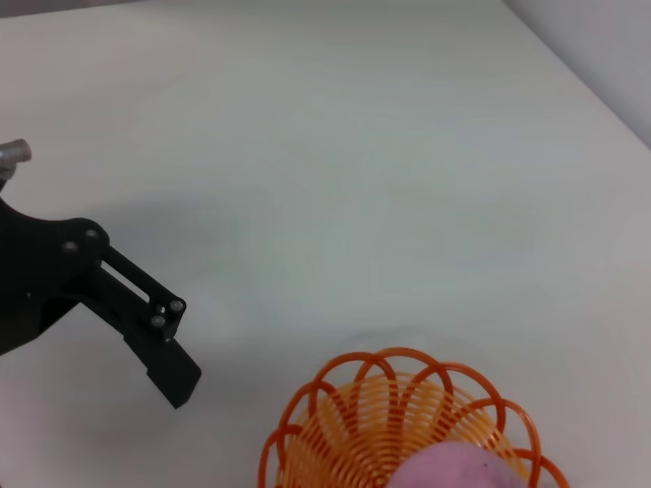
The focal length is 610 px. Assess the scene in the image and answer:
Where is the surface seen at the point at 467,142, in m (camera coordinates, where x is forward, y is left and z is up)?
(0.461, -0.101, 0.077)

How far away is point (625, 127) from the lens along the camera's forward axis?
0.477 meters

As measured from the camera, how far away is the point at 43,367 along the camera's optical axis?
32.5 cm

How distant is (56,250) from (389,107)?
337mm

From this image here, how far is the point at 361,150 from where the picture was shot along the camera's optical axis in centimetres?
45.2

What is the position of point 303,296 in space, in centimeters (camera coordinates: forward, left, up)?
(36.0, 1.7, -3.0)

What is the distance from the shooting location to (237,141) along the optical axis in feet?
1.495

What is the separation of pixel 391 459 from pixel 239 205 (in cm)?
19.9

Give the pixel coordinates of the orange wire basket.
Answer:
(346, 428)

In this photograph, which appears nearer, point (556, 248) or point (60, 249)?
point (60, 249)

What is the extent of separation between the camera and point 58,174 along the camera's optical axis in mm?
426

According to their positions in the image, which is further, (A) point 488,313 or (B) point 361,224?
(B) point 361,224

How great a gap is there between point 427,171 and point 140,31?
30.2cm

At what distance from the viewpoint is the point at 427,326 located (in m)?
0.348

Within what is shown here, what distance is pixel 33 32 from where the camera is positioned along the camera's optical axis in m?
0.552

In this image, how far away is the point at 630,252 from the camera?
15.37 inches

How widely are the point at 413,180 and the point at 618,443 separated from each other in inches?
8.21

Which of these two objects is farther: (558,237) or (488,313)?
(558,237)
